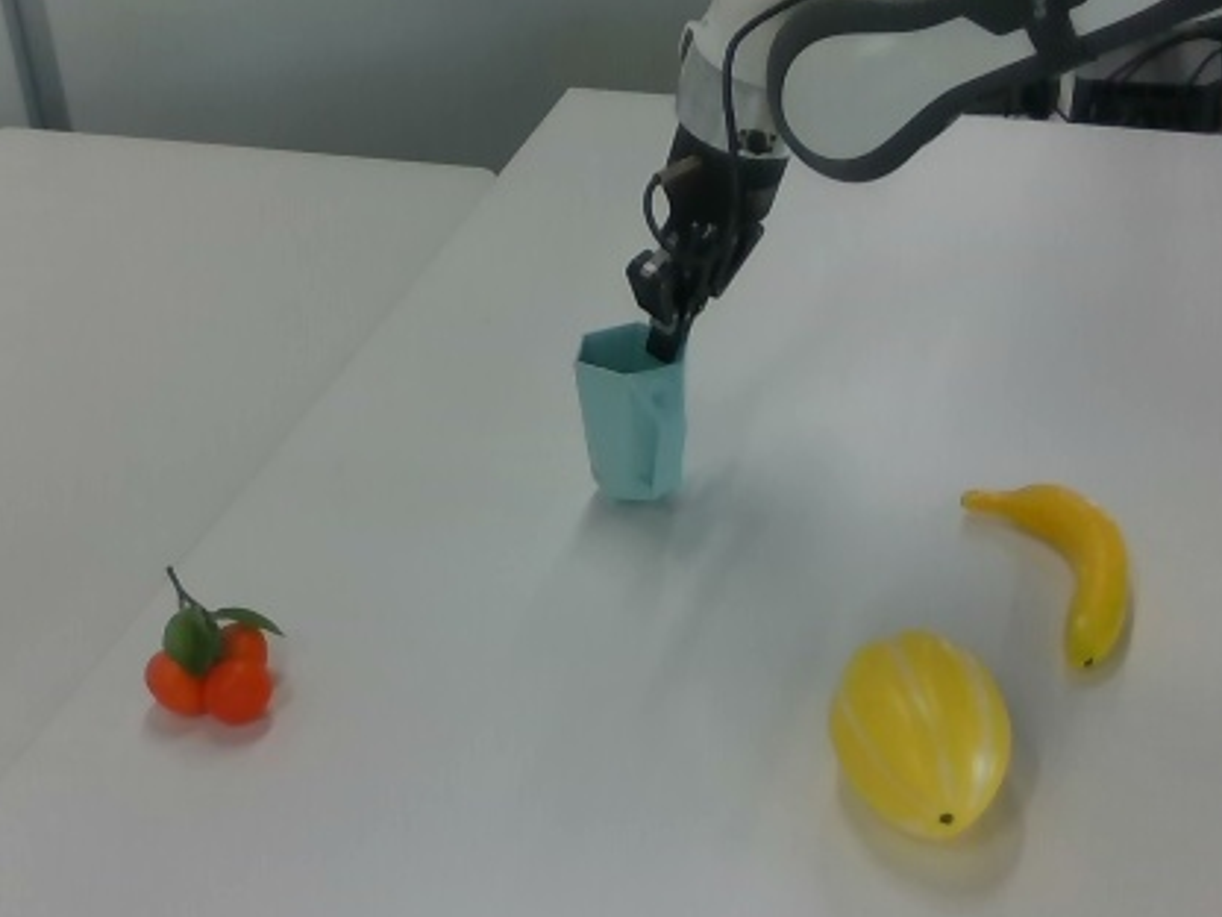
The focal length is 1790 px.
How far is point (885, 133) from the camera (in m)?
0.953
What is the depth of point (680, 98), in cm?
111.8
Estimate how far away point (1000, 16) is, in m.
0.902
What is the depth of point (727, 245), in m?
1.192
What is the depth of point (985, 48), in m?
0.912
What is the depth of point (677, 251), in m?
1.160
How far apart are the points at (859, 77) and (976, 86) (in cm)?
6.0
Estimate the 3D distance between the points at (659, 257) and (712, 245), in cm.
3.8
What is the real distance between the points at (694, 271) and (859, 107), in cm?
25.1
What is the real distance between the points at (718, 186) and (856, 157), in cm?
16.8
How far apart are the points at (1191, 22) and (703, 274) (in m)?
0.374
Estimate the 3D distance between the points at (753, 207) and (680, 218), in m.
0.047
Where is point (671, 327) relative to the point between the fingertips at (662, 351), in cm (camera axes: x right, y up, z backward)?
0.3, 1.2, 3.0
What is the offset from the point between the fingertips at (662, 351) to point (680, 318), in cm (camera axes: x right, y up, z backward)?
0.7, 1.7, 4.2
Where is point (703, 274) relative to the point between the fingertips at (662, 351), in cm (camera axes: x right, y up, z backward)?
2.0, 4.2, 6.9
